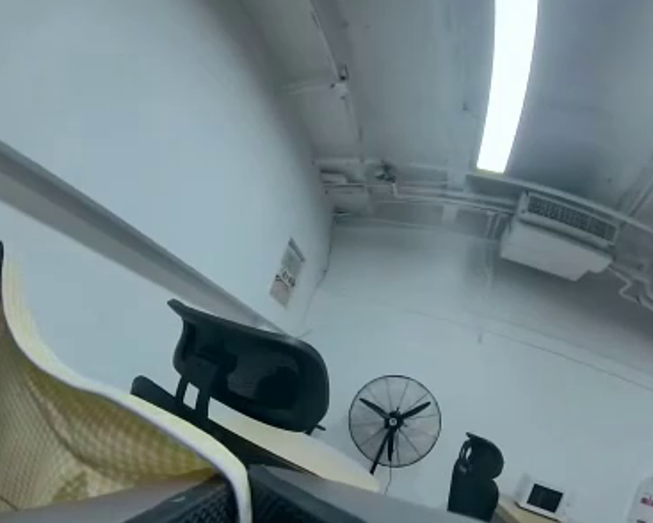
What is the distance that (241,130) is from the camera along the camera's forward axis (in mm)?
1719

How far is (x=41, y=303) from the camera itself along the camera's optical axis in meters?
0.747

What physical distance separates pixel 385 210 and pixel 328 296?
121.1cm

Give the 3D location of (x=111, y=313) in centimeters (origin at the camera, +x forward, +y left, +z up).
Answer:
(108.0, 108.6, -21.6)

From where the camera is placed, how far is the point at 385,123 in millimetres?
2475

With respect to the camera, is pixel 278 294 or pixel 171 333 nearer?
pixel 171 333

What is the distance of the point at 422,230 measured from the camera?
325.7 cm

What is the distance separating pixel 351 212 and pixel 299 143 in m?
1.174

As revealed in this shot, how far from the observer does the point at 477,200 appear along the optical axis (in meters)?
2.663

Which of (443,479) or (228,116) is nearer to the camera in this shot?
(228,116)

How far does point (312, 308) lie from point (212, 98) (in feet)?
7.436

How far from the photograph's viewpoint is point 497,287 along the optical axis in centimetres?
277.4

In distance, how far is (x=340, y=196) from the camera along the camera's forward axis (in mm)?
3171

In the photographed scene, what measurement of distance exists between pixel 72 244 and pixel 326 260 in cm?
268.4

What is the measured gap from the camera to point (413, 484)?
2003 millimetres

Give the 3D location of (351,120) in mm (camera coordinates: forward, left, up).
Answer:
(2212, -230, 1131)

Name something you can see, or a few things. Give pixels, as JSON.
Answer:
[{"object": "chair", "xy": [248, 367]}, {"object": "cloth", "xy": [57, 418]}]

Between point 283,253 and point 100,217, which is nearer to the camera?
point 100,217
